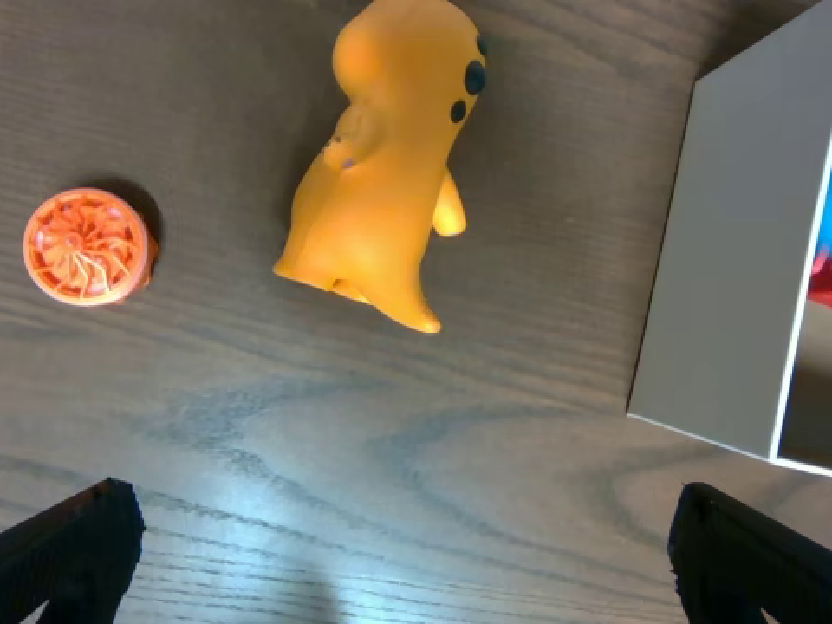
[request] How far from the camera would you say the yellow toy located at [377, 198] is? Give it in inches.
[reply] I'd estimate 8.6 in.
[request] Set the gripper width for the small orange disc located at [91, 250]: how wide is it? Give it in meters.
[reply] Close to 0.051 m.
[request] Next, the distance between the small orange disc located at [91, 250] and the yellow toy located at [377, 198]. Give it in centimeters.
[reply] The distance is about 12.9 cm.
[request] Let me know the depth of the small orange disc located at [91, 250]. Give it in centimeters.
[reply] The depth is 24.4 cm.
